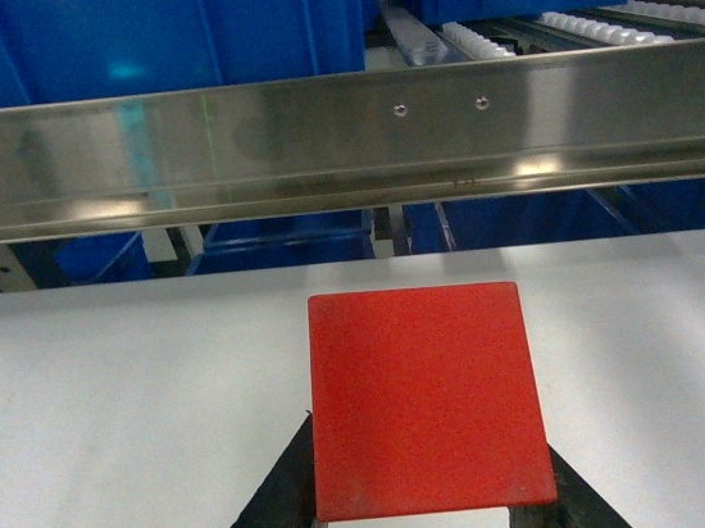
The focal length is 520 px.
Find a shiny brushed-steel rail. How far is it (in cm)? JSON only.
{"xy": [337, 142], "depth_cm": 37.4}
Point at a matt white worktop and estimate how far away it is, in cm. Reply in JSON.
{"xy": [119, 424], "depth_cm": 38.7}
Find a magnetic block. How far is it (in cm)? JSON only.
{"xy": [428, 401], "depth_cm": 7.4}
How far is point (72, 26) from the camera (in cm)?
33.4
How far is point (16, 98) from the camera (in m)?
0.358
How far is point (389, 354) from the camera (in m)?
0.077
